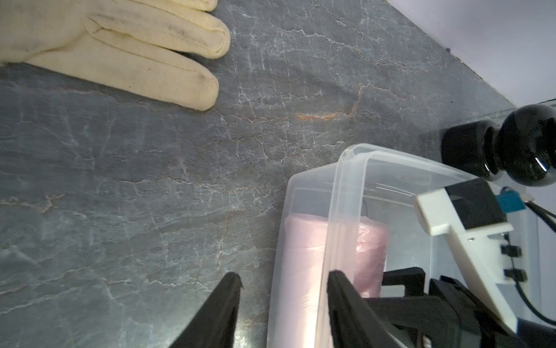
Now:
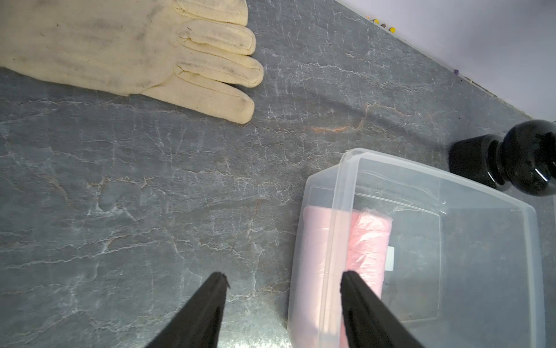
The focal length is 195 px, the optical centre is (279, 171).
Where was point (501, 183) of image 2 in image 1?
[495, 172]
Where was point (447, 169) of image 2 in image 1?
[440, 158]
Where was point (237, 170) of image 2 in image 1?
[198, 174]
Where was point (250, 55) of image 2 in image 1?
[210, 11]
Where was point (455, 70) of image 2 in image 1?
[447, 49]
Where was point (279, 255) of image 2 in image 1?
[260, 278]
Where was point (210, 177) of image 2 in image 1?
[158, 187]
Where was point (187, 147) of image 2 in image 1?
[119, 146]
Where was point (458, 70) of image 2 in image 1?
[450, 49]
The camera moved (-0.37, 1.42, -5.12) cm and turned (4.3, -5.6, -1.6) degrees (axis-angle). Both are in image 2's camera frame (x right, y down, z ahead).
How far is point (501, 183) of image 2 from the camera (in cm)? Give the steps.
Match in image 1: (495, 172)
Lens distortion: small
Corrected for the turn = (495, 172) rotated by (-4.3, 5.6, 1.6) degrees = (544, 195)
Parallax in x = 544 - 501 = 43 px
Pixels from centre = 544 - 279 = 265 px
Depth = (focal length · move right - pixels from centre · move ahead) / parallax = (195 · (-0.37) - 265 · (-5.12)) / 43 = (-72.15 - (-1356.8)) / 43 = 1284.65 / 43 = 29.9 cm
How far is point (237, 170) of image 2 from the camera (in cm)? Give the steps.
Match in image 1: (198, 174)
Lens distortion: small
Corrected for the turn = (198, 174) rotated by (-4.3, 5.6, 1.6) degrees = (219, 186)
Parallax in x = 219 - 237 = -18 px
Pixels from centre = 219 - 279 = -60 px
Depth = (focal length · move right - pixels from centre · move ahead) / parallax = (195 · (-0.37) - (-60) · (-5.12)) / (-18) = (-72.15 - 307.2) / (-18) = -379.35 / (-18) = 21.1 cm
